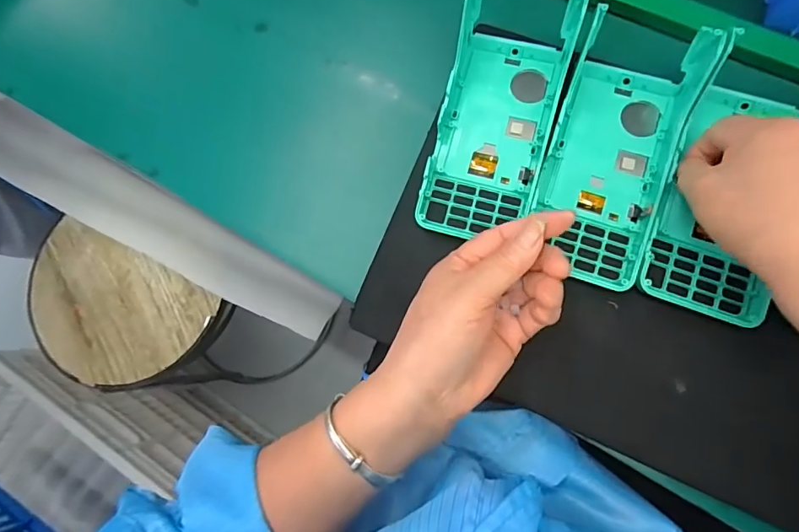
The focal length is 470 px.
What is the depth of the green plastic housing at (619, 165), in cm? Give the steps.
Opposite edges: (703, 28), (610, 290)
Real size ~ 17.8 cm
Apparent size = sqrt((703 - 610)**2 + (290 - 28)**2) = 278 px
Distance = focal length * real size / apparent size = 470 * 17.8 / 278 = 30.1 cm
